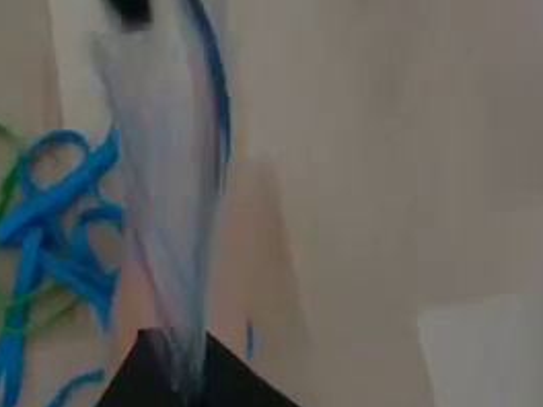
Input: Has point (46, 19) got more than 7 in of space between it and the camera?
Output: yes
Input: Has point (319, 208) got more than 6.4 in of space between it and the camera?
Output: yes
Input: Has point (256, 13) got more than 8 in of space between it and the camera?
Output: yes
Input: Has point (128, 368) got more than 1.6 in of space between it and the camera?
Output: yes
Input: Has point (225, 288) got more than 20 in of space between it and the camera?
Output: no
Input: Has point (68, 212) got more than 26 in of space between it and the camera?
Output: no
